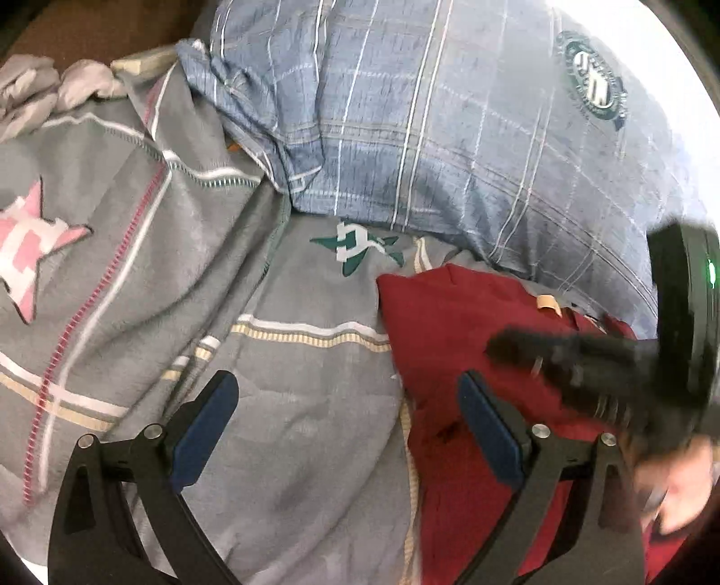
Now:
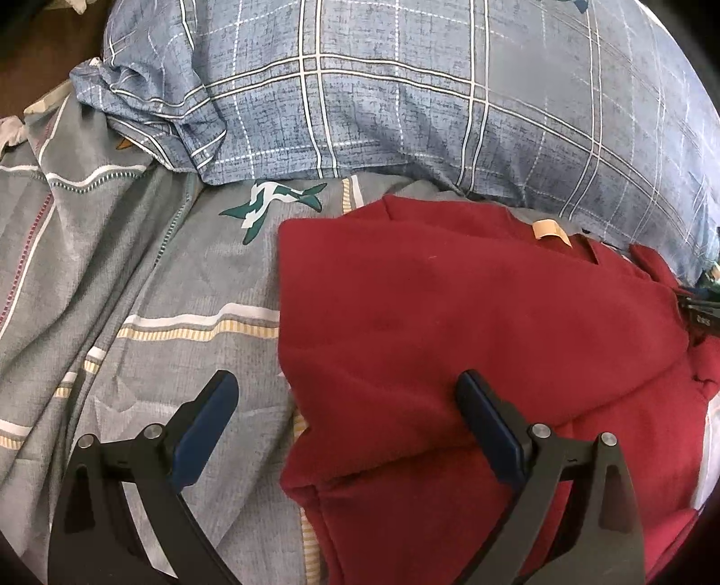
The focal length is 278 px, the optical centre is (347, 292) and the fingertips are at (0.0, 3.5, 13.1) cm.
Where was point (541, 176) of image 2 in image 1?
[550, 259]
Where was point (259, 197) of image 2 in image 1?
[349, 237]
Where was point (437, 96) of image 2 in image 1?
[494, 190]
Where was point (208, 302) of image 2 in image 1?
[321, 317]
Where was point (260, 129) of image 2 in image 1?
[354, 176]
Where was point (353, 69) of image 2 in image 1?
[443, 155]
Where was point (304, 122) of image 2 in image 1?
[395, 184]
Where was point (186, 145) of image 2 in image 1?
[286, 168]
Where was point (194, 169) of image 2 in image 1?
[288, 192]
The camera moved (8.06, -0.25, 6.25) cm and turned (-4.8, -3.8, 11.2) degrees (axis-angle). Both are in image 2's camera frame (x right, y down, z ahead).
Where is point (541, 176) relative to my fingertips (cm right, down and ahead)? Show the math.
Same point in image 1: (550, 259)
Lens distortion: too large to triangulate
Depth by eye ≈ 21.7 cm
Right of the camera ≈ 20.2 cm
Down from the camera ≈ -12.1 cm
Offset = (right, down, depth) - fingertips = (20.2, -12.1, 21.7) - (0.0, 3.5, 13.1) = (20.2, -15.6, 8.6) cm
Between the fingers? no
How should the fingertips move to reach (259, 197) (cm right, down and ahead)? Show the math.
Same point in image 1: (349, 237)
Lens distortion: too large to triangulate
Depth by eye ≈ 21.5 cm
Right of the camera ≈ -7.3 cm
Down from the camera ≈ -8.0 cm
Offset = (right, down, depth) - fingertips = (-7.3, -8.0, 21.5) - (0.0, 3.5, 13.1) = (-7.3, -11.5, 8.4) cm
Between the fingers? no
